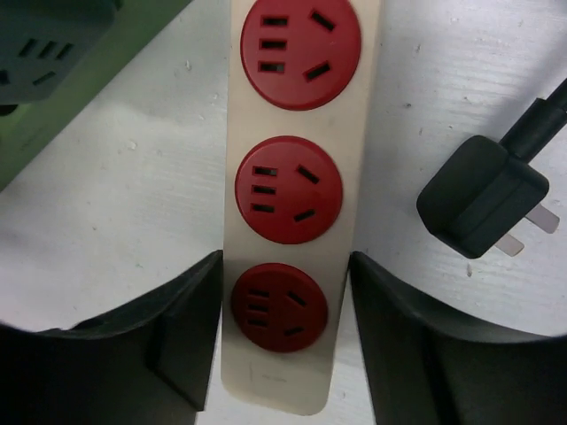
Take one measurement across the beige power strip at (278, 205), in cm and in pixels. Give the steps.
Real size ≈ 4.8 cm
Endpoints: (225, 203), (355, 208)
Size in pixels = √((355 - 225)² + (208 - 203)²) = 130 px
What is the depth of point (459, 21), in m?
0.120
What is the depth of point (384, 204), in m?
0.147
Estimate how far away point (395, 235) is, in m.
0.150
